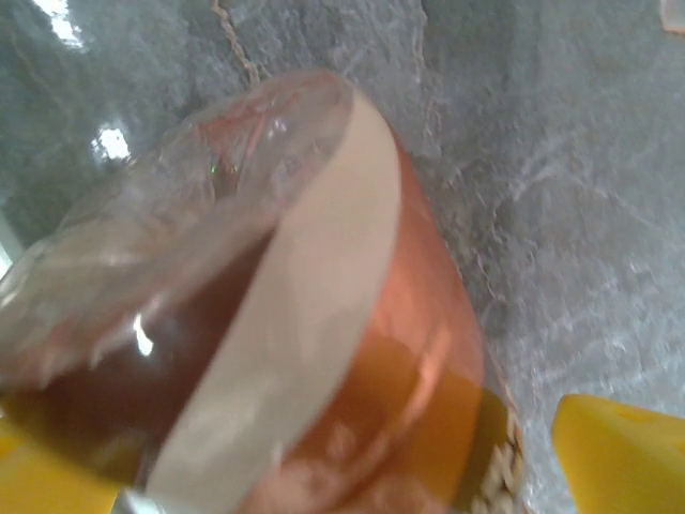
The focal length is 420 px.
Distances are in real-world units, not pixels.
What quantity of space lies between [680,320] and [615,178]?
60 mm

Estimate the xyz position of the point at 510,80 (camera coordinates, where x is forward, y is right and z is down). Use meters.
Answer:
(0.092, 0.038, -0.039)

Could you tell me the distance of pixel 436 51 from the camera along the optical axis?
0.285 feet

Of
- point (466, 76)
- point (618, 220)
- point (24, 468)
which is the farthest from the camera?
point (618, 220)

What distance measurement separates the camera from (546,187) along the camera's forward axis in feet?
0.34

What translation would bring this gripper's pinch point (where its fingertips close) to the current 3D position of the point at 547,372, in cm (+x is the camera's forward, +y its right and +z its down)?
(3.8, 6.5, 0.1)

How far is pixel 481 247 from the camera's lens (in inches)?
4.27

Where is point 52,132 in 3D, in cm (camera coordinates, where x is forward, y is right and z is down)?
(8.2, -5.6, -2.5)

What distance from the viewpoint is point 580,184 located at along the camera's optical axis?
0.346 feet

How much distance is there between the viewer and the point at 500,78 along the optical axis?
0.09m

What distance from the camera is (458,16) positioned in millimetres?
85

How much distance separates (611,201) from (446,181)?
0.05 m

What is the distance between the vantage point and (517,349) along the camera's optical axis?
0.13 metres

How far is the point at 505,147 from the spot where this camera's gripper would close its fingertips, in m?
0.07

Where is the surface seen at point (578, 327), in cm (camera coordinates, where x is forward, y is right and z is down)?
(12.6, 7.3, 2.1)

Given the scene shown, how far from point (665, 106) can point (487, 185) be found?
0.153ft

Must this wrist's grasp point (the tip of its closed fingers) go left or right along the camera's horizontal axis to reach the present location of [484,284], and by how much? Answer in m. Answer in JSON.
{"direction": "right", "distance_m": 0.039}

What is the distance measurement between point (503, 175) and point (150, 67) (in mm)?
80

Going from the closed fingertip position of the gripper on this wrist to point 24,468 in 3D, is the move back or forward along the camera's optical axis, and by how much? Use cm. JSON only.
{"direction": "back", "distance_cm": 2.9}

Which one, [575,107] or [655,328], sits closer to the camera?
[575,107]

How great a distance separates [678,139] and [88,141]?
13.7 centimetres

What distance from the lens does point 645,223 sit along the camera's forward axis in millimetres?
114

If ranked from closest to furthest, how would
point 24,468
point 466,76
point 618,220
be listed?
1. point 24,468
2. point 466,76
3. point 618,220

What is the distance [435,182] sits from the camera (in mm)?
99

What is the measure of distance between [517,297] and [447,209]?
0.04 meters

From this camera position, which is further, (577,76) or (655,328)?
(655,328)
